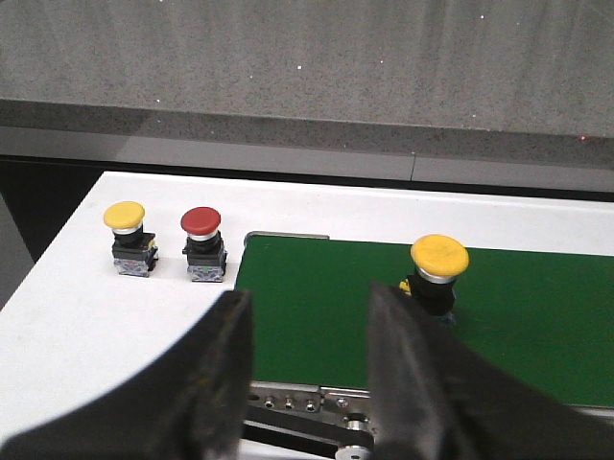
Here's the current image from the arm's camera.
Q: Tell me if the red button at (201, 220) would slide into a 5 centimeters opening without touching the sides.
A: Yes.
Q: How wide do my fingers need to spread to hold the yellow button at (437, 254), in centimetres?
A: 3.9
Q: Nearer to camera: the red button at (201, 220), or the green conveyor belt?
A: green conveyor belt
